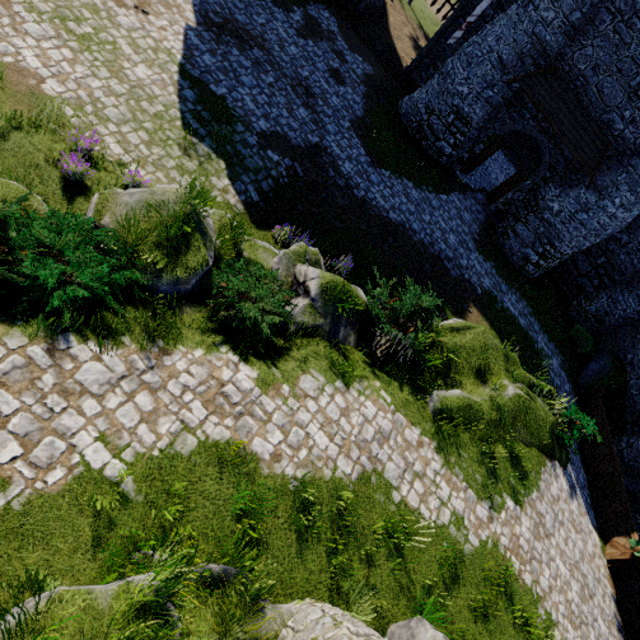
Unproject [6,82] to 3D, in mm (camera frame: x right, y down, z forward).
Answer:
(-7325, -5626, 9985)

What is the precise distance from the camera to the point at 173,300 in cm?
799

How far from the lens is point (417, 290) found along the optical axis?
11075 mm

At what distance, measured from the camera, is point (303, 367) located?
29.3 ft

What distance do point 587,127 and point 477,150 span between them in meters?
5.00

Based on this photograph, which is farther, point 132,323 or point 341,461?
point 341,461

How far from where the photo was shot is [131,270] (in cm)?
756

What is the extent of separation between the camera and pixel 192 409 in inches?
287

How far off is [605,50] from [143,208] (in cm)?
1939

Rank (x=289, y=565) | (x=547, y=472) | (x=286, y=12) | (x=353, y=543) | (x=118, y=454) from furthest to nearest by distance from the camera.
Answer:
(x=286, y=12) → (x=547, y=472) → (x=353, y=543) → (x=289, y=565) → (x=118, y=454)

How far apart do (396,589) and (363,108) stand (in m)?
19.1

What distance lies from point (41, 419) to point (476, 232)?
1990 centimetres

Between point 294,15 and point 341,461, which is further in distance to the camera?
point 294,15

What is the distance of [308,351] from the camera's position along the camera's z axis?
9.32 metres

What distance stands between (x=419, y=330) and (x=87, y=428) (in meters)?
7.85

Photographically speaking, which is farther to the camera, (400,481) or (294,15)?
(294,15)

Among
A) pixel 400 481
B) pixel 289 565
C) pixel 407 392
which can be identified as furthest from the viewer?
pixel 407 392

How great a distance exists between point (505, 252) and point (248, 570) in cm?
2031

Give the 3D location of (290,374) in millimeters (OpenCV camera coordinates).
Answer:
(-584, 1131, 8661)

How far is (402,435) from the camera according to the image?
967cm

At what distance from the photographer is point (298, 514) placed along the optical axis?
7303 mm

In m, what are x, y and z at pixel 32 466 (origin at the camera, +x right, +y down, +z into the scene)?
(-3.73, 1.90, 5.70)

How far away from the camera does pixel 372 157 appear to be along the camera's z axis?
17740 mm
